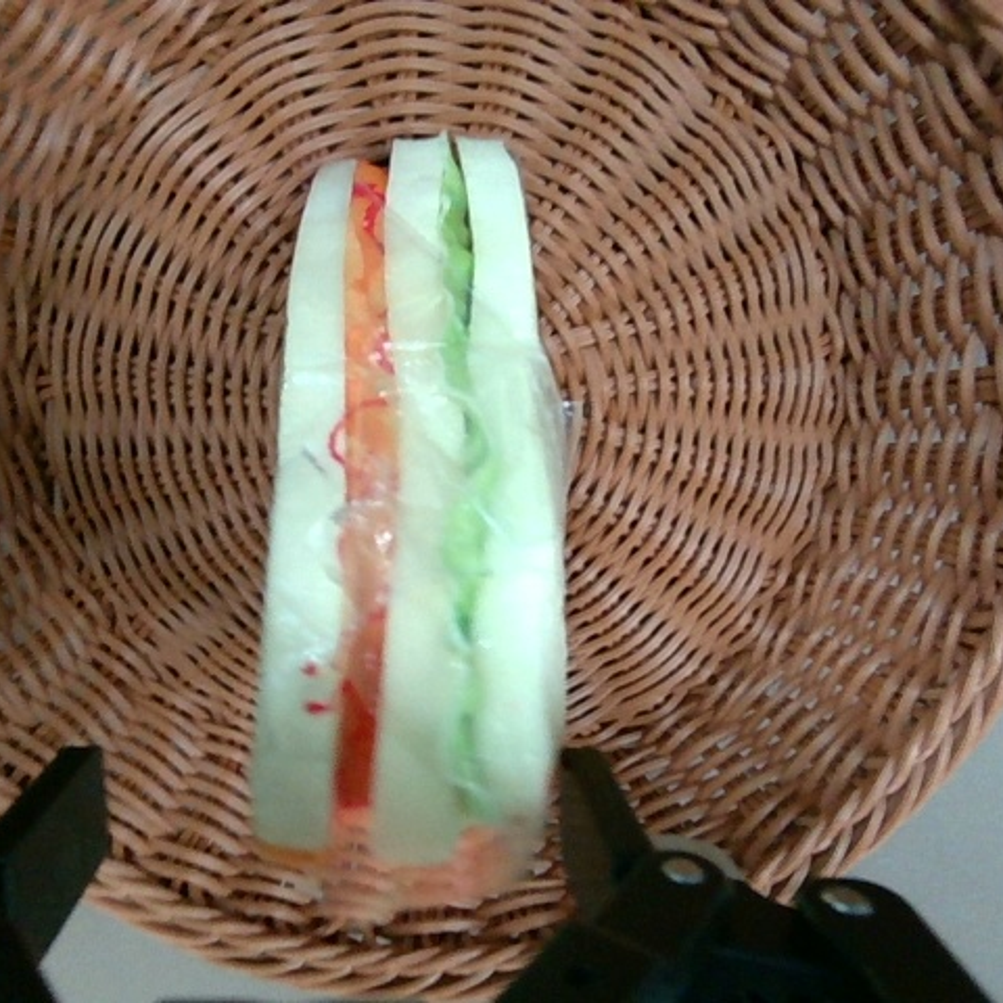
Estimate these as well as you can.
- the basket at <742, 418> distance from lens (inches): 8.5
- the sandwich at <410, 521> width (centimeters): 5.7
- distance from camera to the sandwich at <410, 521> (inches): 6.1
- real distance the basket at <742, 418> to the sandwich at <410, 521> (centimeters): 11.2
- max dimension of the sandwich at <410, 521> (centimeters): 16.7
